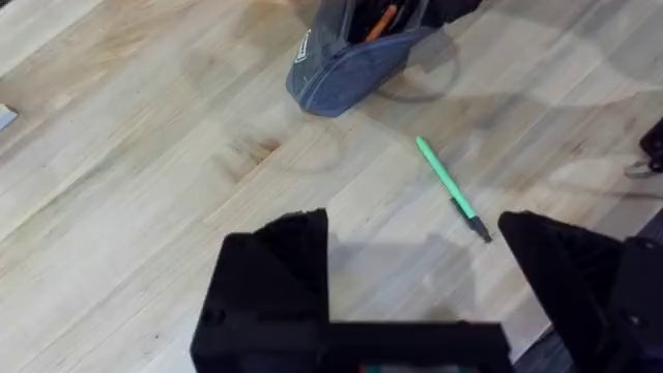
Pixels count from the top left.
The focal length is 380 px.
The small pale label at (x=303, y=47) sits 0.43 metres from the camera.
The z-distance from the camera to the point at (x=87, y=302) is 0.43 metres.
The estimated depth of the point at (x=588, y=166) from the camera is 0.45 metres.
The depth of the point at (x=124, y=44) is 0.49 metres.
